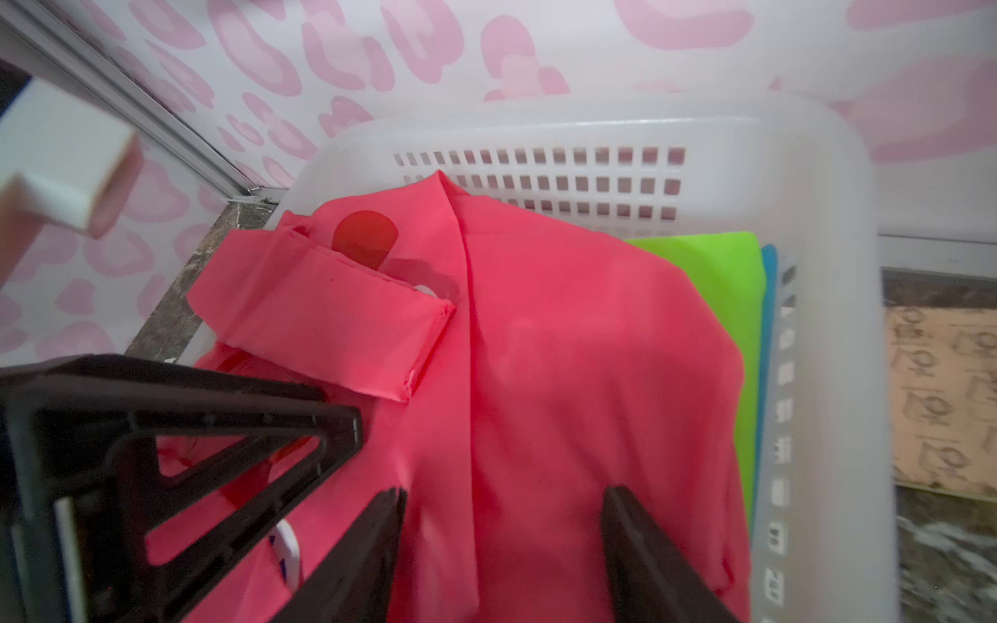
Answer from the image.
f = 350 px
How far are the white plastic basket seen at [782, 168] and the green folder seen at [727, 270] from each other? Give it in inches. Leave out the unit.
1.6
